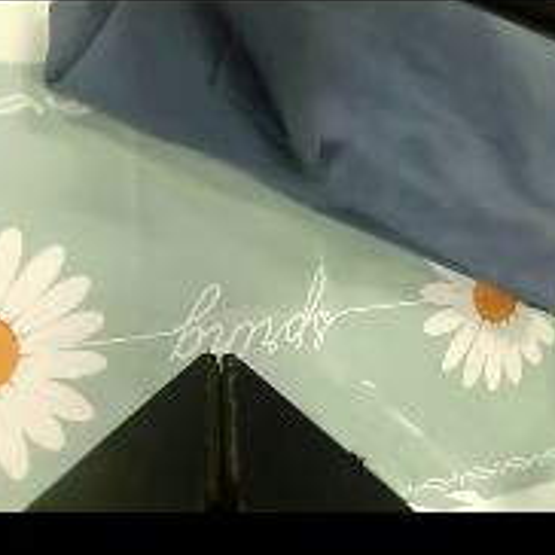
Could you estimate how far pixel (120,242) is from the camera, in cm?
Approximately 35.5cm
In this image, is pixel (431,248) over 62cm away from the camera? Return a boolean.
False
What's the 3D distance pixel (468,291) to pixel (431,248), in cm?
Approximately 4.0cm
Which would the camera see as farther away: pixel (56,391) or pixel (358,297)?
Pixel (358,297)
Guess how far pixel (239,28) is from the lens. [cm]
Approximately 37.6cm
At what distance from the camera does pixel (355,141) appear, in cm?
Approximately 41.8cm
